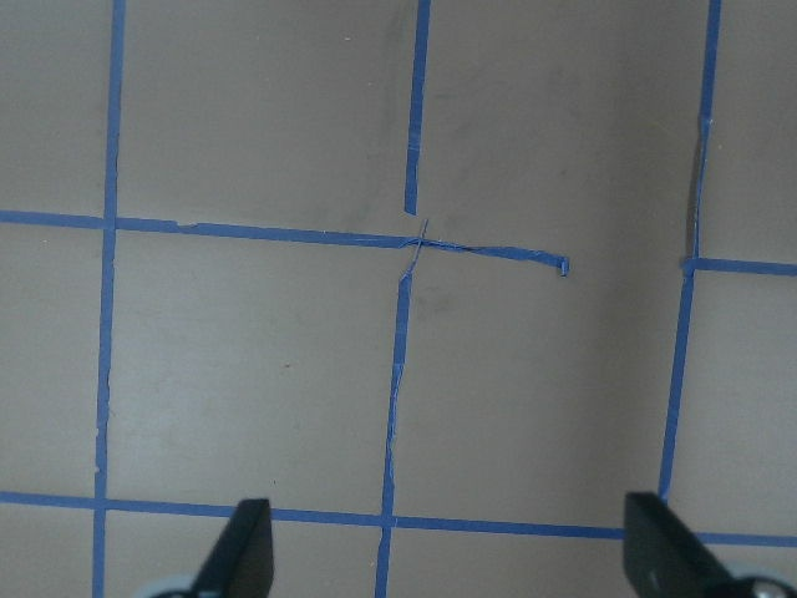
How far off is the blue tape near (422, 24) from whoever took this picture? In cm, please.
about 47cm
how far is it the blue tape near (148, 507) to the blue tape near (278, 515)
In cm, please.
about 11cm
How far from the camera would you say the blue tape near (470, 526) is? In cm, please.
about 50cm
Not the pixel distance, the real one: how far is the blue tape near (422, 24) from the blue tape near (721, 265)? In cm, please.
about 32cm
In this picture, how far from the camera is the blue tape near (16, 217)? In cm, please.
about 47cm
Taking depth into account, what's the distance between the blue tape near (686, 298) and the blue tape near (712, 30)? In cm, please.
about 22cm
